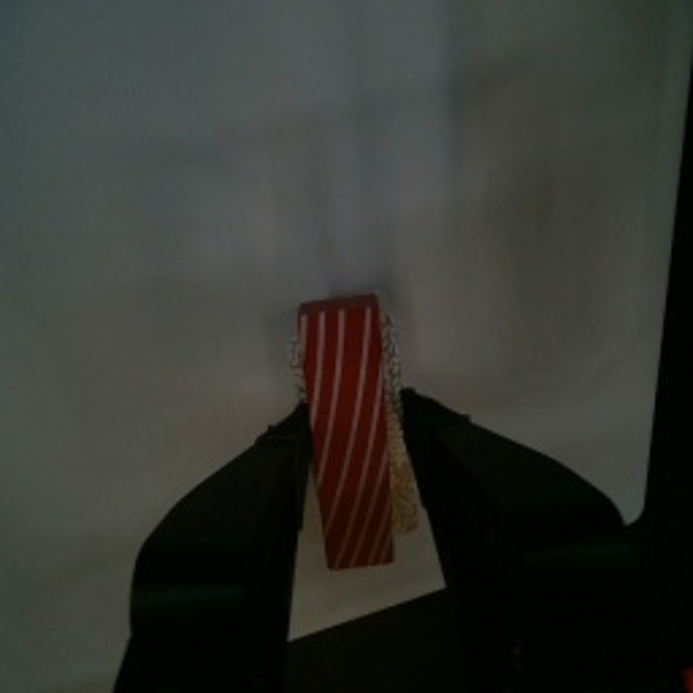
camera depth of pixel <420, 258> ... 127 millimetres
